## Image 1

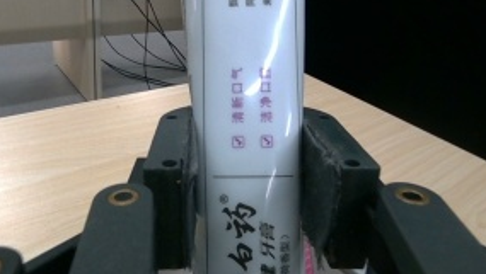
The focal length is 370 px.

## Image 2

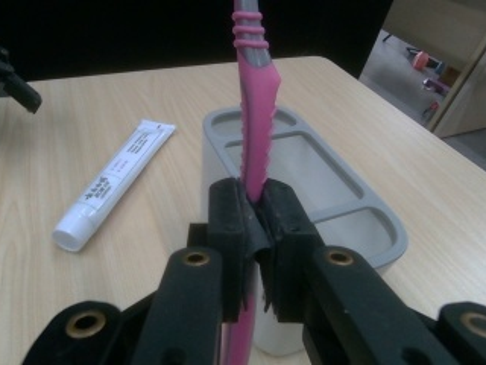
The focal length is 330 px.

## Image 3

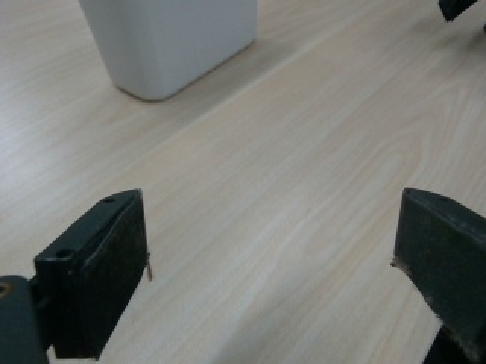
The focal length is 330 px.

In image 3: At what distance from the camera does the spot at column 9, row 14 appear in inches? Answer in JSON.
{"answer_in": 15.7}
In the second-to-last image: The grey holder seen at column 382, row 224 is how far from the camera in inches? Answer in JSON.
{"answer_in": 7.7}
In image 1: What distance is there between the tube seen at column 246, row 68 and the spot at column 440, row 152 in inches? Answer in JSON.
{"answer_in": 16.5}
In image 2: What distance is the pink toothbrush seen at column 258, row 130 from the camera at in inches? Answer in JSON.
{"answer_in": 3.5}
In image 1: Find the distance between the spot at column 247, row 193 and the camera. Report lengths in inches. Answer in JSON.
{"answer_in": 3.6}
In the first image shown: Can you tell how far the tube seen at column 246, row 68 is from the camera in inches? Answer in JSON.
{"answer_in": 3.6}
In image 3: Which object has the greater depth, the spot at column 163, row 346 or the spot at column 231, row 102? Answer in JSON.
{"answer": "spot at column 231, row 102"}
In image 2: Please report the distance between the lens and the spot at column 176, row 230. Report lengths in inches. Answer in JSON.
{"answer_in": 11.8}
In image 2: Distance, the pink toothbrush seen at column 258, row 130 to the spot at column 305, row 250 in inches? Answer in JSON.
{"answer_in": 1.3}
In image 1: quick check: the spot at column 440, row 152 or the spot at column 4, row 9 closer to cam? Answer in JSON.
{"answer": "spot at column 440, row 152"}
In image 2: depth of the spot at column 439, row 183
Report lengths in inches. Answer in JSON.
{"answer_in": 16.2}
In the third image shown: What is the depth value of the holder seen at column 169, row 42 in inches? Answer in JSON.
{"answer_in": 9.2}
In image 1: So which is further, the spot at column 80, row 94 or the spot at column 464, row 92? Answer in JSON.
{"answer": "spot at column 80, row 94"}
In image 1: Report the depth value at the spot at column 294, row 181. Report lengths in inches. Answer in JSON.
{"answer_in": 3.7}
